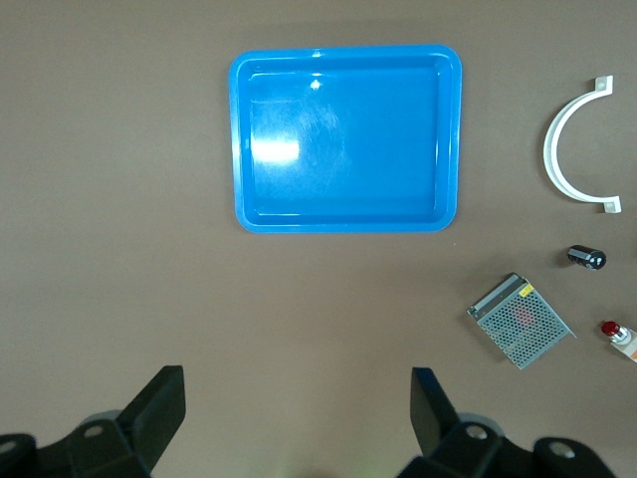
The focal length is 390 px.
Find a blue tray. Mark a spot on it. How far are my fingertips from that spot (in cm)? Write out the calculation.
Where the fingertips would meet: pixel (297, 389), depth: about 16.4 cm
Blue tray: pixel (345, 133), depth: about 58.7 cm
Forward = object depth - fingertip depth = 58.7 - 16.4 = 42.3 cm
Right of the fingertips: about 4.7 cm
Down from the fingertips: about -22.9 cm
Straight-line distance = sqrt(forward^2 + right^2 + down^2) = sqrt(42.3^2 + 4.7^2 + (-22.9)^2) = 48.3 cm
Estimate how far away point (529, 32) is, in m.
0.552
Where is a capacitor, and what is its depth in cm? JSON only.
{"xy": [591, 258], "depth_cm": 55.7}
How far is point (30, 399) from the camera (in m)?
0.695
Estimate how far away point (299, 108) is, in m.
0.583
